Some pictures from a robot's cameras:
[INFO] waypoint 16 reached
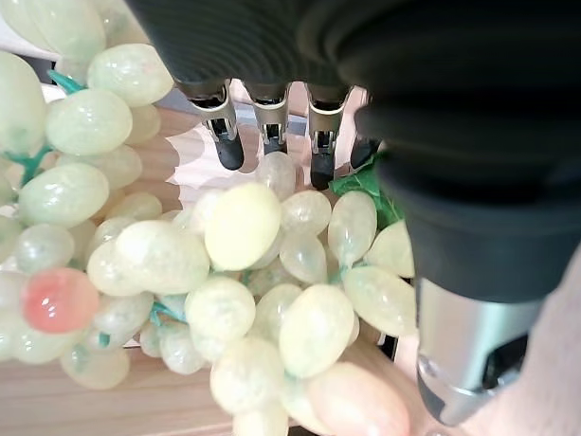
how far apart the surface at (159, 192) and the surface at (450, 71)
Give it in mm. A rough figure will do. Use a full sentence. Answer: The surface at (450, 71) lies at a distance from the surface at (159, 192) of about 182 millimeters.
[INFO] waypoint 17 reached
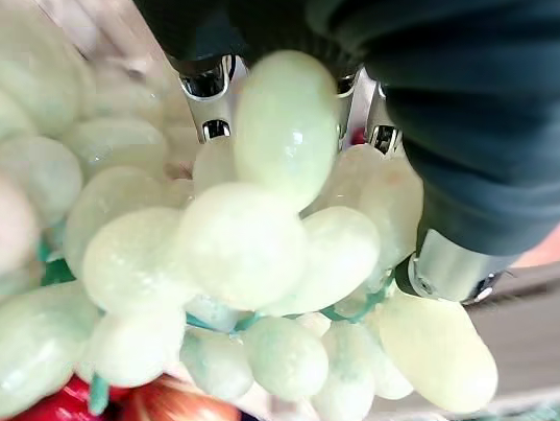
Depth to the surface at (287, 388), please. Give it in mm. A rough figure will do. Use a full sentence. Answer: The range from the camera to the surface at (287, 388) is 97 millimeters.
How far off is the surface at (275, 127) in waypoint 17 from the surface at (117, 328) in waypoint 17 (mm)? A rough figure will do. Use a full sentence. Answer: Measured in 3D, the distance from the surface at (117, 328) in waypoint 17 to the surface at (275, 127) in waypoint 17 is 66 millimeters.
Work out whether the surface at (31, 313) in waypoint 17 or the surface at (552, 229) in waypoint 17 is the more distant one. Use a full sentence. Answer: Out of the surface at (31, 313) in waypoint 17 and the surface at (552, 229) in waypoint 17, the one further from the camera is the surface at (31, 313) in waypoint 17.
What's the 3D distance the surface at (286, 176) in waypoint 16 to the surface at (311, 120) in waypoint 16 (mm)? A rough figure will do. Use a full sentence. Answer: The direct distance between the surface at (286, 176) in waypoint 16 and the surface at (311, 120) in waypoint 16 works out to 34 millimeters.
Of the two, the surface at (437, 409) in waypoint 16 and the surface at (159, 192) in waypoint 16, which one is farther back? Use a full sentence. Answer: Out of the surface at (437, 409) in waypoint 16 and the surface at (159, 192) in waypoint 16, the one further from the camera is the surface at (159, 192) in waypoint 16.
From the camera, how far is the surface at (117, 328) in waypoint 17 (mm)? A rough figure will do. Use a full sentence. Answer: The camera sees the surface at (117, 328) in waypoint 17 at a depth of 88 millimeters.
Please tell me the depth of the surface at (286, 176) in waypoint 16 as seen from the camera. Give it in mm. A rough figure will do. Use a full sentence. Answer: The surface at (286, 176) in waypoint 16 sits 170 millimeters from the camera.
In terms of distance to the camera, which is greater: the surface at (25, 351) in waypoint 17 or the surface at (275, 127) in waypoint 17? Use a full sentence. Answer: Of the surface at (25, 351) in waypoint 17 and the surface at (275, 127) in waypoint 17, the more remote from the camera is the surface at (25, 351) in waypoint 17.
